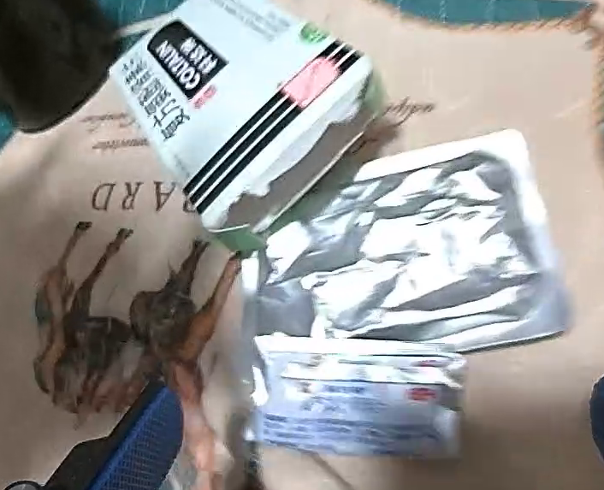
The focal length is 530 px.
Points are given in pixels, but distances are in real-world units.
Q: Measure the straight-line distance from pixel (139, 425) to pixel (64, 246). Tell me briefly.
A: Straight line: 13.8cm.
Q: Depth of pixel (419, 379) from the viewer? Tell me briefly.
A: The depth is 13.3cm.
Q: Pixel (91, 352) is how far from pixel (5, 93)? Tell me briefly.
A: It's about 14.7cm.
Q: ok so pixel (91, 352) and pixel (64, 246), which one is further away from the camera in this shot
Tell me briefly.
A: Pixel (64, 246) is deeper.
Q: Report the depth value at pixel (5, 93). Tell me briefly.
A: Estimated at 23.3cm.
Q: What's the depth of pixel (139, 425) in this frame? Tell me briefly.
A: It's roughly 9.4cm from the lens.
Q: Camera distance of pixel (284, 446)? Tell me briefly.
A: Roughly 14.1cm from the viewpoint.
